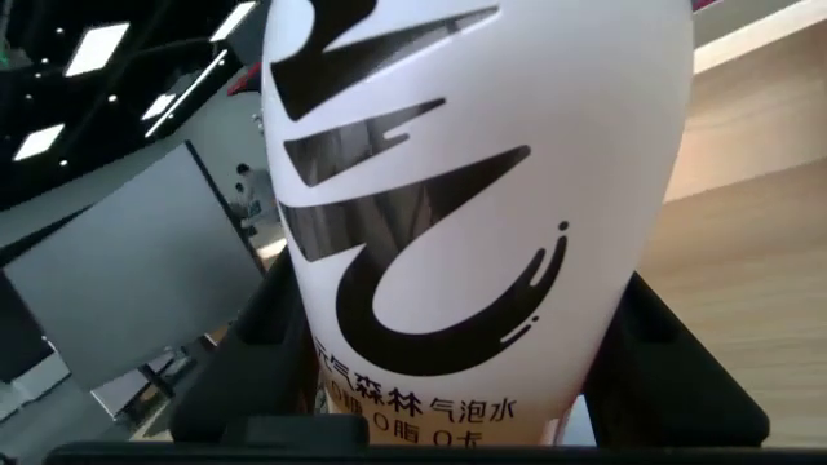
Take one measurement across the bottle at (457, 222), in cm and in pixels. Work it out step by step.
Real size ≈ 6.1 cm
Edges: (283, 222), (650, 222)
Apparent size = 650 - 283 = 367 px
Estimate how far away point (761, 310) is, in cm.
31.5
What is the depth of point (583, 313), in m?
0.071
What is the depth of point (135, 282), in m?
0.744
